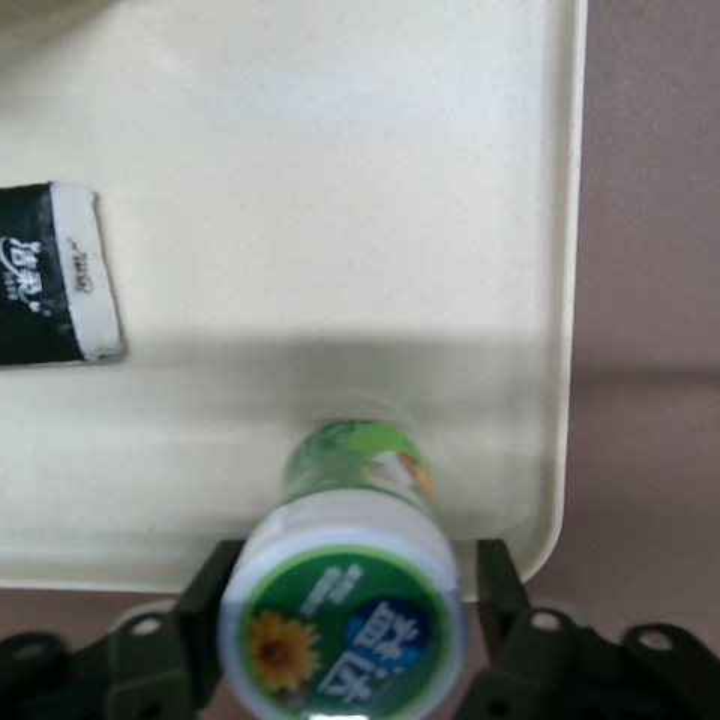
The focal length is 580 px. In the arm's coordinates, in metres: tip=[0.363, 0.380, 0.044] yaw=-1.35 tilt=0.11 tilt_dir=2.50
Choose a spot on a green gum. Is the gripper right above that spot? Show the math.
Green gum: at (353, 602)
Where the gripper would land: (366, 559)
Error right in the picture ≈ 0.003 m
Error up in the picture ≈ 0.011 m, after correcting for the viewing angle (in raw pixels, the point is below the landing spot)
Picture right, in the arm's axes = (cos(yaw), sin(yaw)) = (cos(-1.35), sin(-1.35)) = (0.219, -0.976)
Picture up, in the arm's axes = (-sin(yaw), cos(yaw)) = (0.976, 0.219)
Move = error right * picture right + error up * picture up = 0.003 * (0.219, -0.976) + 0.011 * (0.976, 0.219) = (0.011, -0.001) m
Target = tip + move = (0.363, 0.380) + (0.011, -0.001) = (0.374, 0.379) m
Length of the move = sqrt(0.011^2 + (-0.001)^2) = 0.011 m
Lined up (within 0.02 m)? 0.011 < 0.02, so yes
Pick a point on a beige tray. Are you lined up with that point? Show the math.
Beige tray: at (368, 197)
Where the gripper would land: (366, 559)
Error right in the picture ≈ -0.003 m
Error up in the picture ≈ 0.097 m
Picture right, in the arm's axes = (cos(yaw), sin(yaw)) = (cos(-1.35), sin(-1.35)) = (0.219, -0.976)
Picture up, in the arm's axes = (-sin(yaw), cos(yaw)) = (0.976, 0.219)
Move = error right * picture right + error up * picture up = -0.003 * (0.219, -0.976) + 0.097 * (0.976, 0.219) = (0.094, 0.024) m
Target = tip + move = (0.363, 0.380) + (0.094, 0.024) = (0.457, 0.404) m
Length of the move = sqrt(0.094^2 + 0.024^2) = 0.097 m
Lined up (within 0.02 m)? 0.097 >= 0.02, so no
